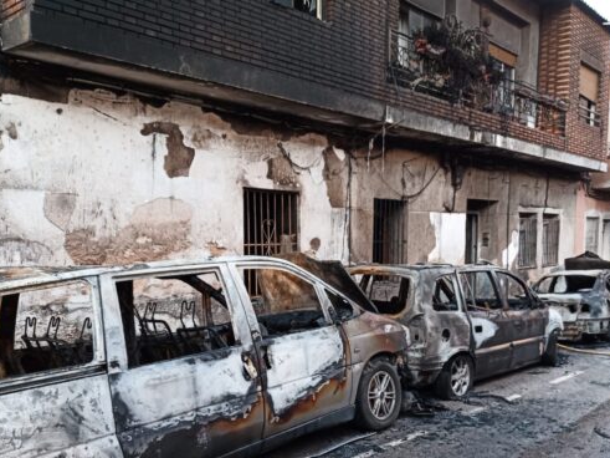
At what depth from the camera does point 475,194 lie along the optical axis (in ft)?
40.7

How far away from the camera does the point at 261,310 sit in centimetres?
571

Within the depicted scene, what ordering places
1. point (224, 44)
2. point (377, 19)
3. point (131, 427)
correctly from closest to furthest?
point (131, 427) → point (224, 44) → point (377, 19)

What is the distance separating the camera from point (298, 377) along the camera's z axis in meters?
4.36

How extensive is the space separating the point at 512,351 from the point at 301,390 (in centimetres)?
373

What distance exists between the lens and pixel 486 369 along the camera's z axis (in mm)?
6527

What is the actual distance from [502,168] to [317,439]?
1006 cm

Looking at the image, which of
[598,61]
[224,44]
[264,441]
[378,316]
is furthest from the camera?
[598,61]

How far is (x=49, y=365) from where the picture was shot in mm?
4107

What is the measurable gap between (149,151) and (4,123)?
5.41 ft

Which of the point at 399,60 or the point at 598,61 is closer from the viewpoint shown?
the point at 399,60

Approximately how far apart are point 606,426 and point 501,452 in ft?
4.62

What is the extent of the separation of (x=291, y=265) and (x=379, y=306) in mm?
2091

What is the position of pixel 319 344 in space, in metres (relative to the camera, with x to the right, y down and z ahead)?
(0.13, 0.98, 4.59)

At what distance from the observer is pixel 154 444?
11.4ft

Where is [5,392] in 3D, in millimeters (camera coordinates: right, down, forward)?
(-1599, 876, 3007)

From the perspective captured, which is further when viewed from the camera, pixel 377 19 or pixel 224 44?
pixel 377 19

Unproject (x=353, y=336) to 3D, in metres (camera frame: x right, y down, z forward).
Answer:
(0.44, 0.98, 4.89)

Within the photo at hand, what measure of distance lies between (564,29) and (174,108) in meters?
11.7

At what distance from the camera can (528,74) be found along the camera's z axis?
1455 cm

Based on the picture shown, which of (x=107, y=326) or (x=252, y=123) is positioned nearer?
(x=107, y=326)

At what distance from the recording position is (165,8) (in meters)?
6.43

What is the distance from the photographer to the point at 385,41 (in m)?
9.35
